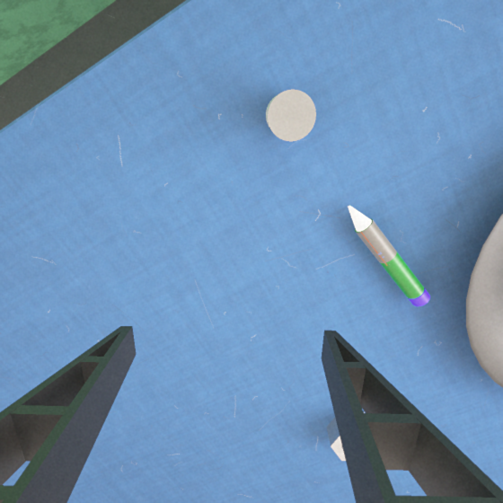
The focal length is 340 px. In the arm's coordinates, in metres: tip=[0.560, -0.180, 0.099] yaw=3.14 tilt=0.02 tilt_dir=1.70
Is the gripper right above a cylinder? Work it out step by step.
Cylinder: at (291, 115)
Spot straight below the gripper: (240, 238)
Error right in the image ≈ 0.028 m
Error up in the image ≈ 0.086 m
Image right, in the arm's axes = (cos(yaw), sin(yaw)) = (cos(3.14), sin(3.14)) = (-1.000, 0.002)
Image up, in the arm's axes = (-sin(yaw), cos(yaw)) = (-0.002, -1.000)
Move = error right × image right + error up × image up = 0.028 × (-1.000, 0.002) + 0.086 × (-0.002, -1.000) = (-0.028, -0.086) m
Goal = tip + move = (0.560, -0.180) + (-0.028, -0.086) = (0.532, -0.266) m
Length of the move = √((-0.028)² + (-0.086)²) = 0.090 m
Lined up (within 0.02 m)? 0.090 ≥ 0.02, so no
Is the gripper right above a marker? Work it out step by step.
Marker: at (389, 258)
Spot straight below the gripper: (240, 238)
Error right in the image ≈ 0.105 m
Error up in the image ≈ -0.007 m
Image right, in the arm's axes = (cos(yaw), sin(yaw)) = (cos(3.14), sin(3.14)) = (-1.000, 0.002)
Image up, in the arm's axes = (-sin(yaw), cos(yaw)) = (-0.002, -1.000)
Move = error right × image right + error up × image up = 0.105 × (-1.000, 0.002) + (-0.007) × (-0.002, -1.000) = (-0.105, 0.007) m
Goal = tip + move = (0.560, -0.180) + (-0.105, 0.007) = (0.455, -0.173) m
Length of the move = √((-0.105)² + 0.007²) = 0.105 m
Lined up (within 0.02 m)? 0.105 ≥ 0.02, so no
